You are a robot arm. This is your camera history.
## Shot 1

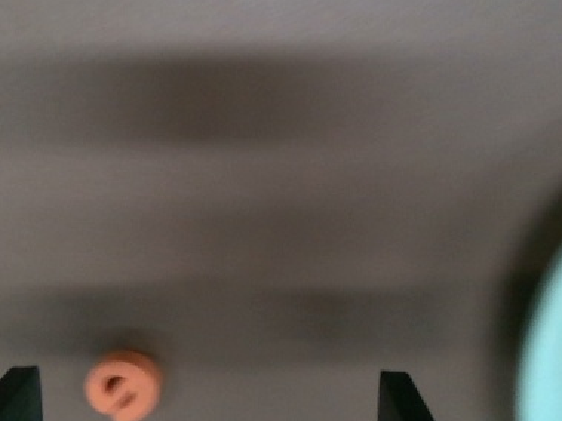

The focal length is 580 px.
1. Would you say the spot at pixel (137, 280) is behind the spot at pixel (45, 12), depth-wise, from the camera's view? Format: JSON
{"answer": true}
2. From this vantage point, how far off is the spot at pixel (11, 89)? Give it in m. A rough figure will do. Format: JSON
{"answer_m": 0.18}
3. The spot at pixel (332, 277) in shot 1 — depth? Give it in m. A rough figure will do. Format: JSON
{"answer_m": 0.21}
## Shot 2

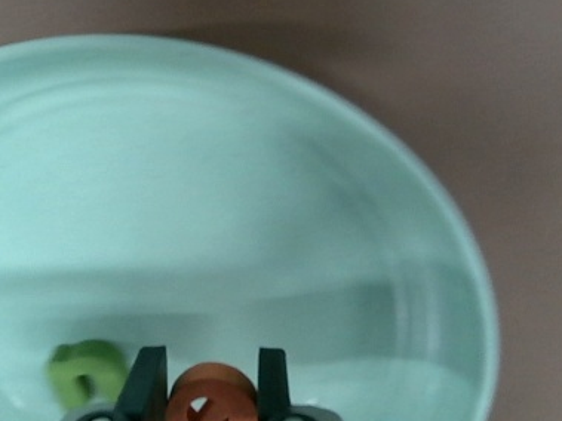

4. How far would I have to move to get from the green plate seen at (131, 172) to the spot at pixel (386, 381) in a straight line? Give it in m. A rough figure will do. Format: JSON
{"answer_m": 0.10}
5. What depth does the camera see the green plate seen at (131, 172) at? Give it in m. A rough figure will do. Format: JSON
{"answer_m": 0.16}
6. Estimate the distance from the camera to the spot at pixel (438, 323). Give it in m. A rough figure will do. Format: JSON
{"answer_m": 0.17}
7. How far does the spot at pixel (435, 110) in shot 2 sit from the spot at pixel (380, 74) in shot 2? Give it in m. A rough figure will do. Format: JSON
{"answer_m": 0.02}
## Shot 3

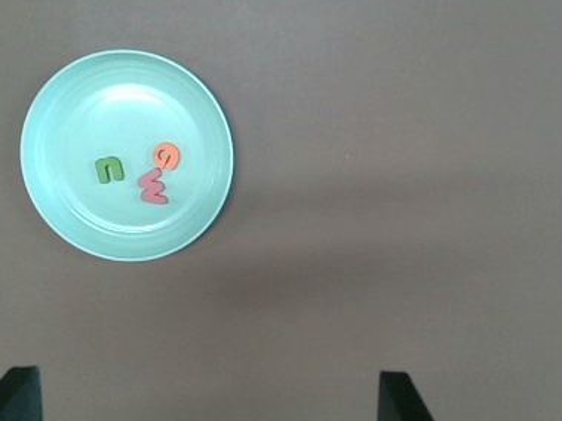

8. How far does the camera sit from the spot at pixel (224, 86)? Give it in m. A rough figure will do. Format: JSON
{"answer_m": 0.54}
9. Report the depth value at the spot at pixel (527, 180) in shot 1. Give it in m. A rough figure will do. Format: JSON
{"answer_m": 0.20}
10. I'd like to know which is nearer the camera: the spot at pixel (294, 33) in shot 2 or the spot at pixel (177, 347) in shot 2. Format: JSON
{"answer": "spot at pixel (294, 33) in shot 2"}
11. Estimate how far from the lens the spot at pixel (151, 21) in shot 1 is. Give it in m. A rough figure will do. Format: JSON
{"answer_m": 0.18}
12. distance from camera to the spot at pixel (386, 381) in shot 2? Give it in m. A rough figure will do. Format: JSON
{"answer_m": 0.18}
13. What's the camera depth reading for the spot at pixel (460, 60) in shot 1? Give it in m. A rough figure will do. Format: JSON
{"answer_m": 0.19}
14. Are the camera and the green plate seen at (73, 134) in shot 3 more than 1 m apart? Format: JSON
{"answer": false}
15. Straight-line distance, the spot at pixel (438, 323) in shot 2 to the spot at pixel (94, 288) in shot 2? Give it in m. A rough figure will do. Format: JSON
{"answer_m": 0.10}
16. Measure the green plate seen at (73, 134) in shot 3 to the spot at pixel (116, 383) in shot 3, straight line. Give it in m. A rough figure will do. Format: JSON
{"answer_m": 0.26}
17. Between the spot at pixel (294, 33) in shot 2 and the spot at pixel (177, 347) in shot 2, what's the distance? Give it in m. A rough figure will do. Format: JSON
{"answer_m": 0.10}
